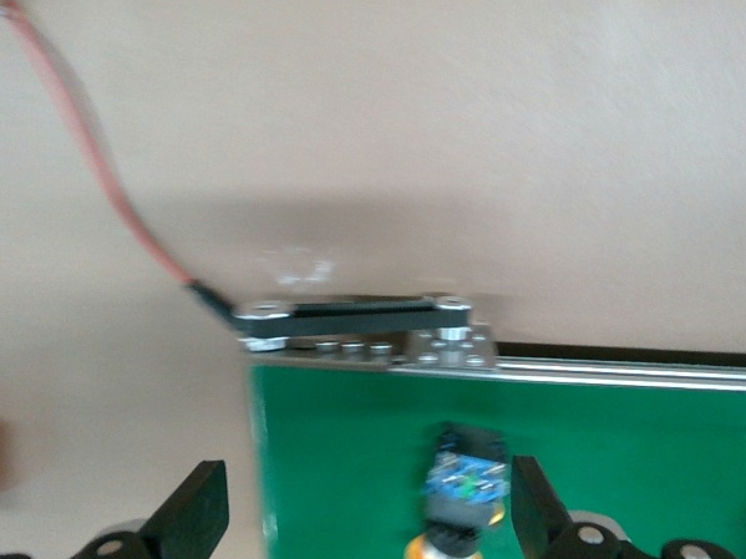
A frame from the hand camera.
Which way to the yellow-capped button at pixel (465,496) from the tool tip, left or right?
Right
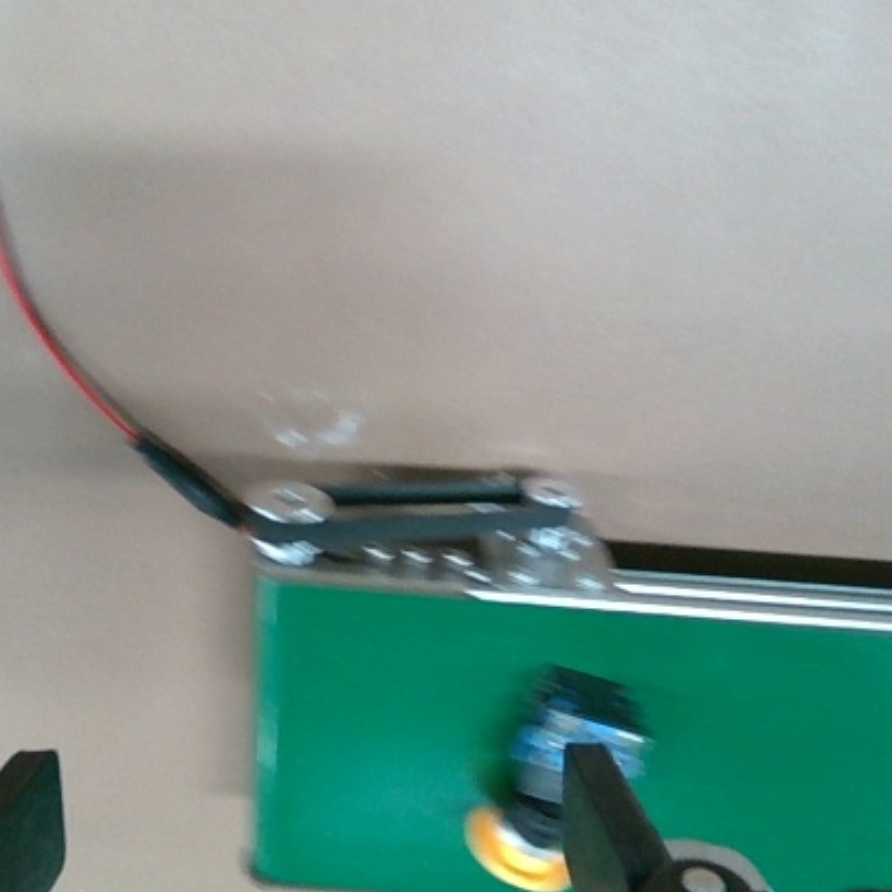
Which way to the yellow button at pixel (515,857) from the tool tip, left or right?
Right
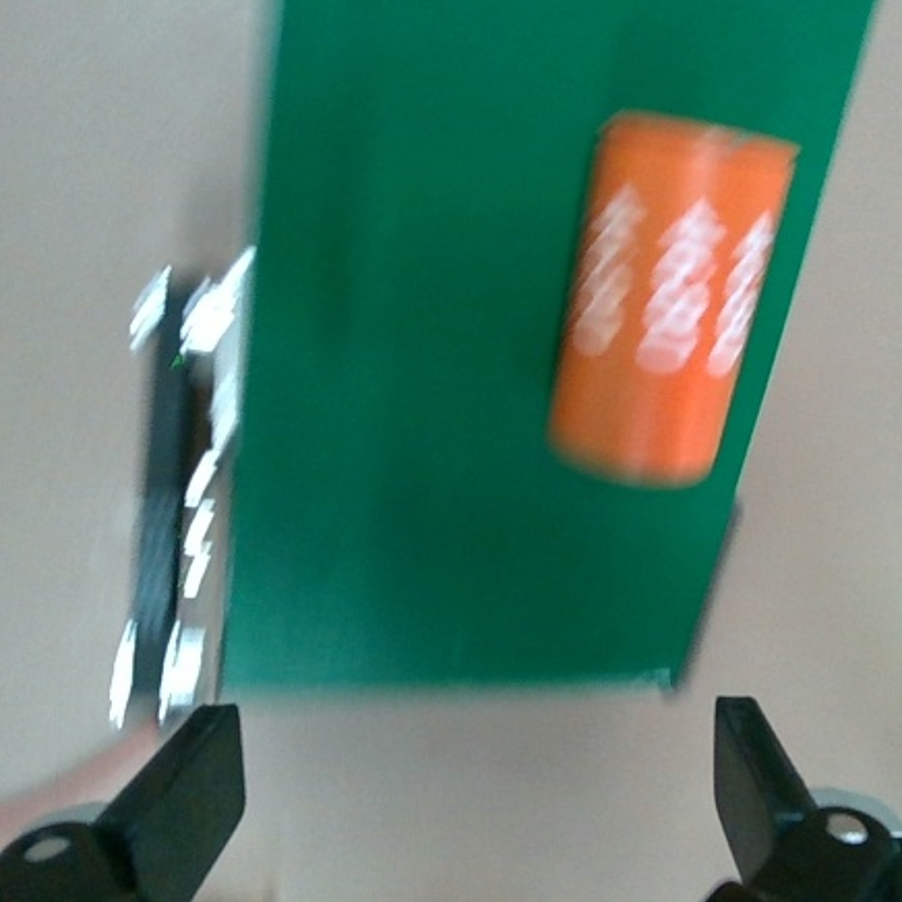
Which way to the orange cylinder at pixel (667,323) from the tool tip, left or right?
Right
